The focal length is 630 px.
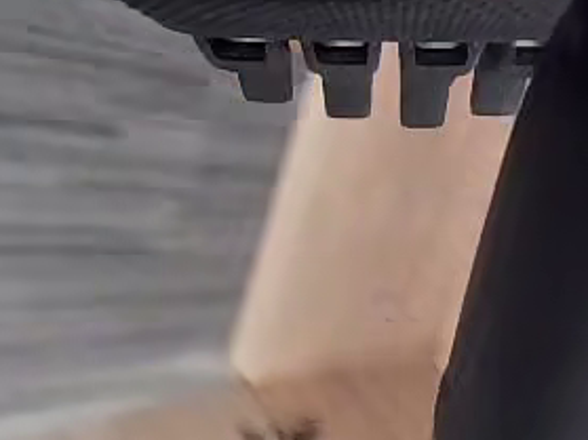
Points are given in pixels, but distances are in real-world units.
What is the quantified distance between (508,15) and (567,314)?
0.035m

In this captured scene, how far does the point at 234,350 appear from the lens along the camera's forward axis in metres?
0.962

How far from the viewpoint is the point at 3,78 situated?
2.177 feet

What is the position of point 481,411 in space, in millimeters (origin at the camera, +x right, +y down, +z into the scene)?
(19, 19, 63)

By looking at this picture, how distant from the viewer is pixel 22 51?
2.155 feet

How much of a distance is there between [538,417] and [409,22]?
48 mm

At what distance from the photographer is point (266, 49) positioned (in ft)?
0.383

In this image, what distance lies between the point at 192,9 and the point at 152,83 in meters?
0.690

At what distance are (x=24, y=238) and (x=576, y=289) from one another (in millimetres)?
790

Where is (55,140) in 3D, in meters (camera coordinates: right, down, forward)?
(-0.252, -0.088, 0.724)

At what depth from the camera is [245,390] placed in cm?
89.1

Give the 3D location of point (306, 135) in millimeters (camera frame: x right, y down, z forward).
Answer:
(17, -108, 802)

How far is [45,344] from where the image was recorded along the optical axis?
34.08 inches

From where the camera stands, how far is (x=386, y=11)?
0.229 feet

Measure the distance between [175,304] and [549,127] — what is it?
0.904 m

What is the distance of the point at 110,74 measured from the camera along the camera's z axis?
0.708m

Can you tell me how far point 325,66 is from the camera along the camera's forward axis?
133mm
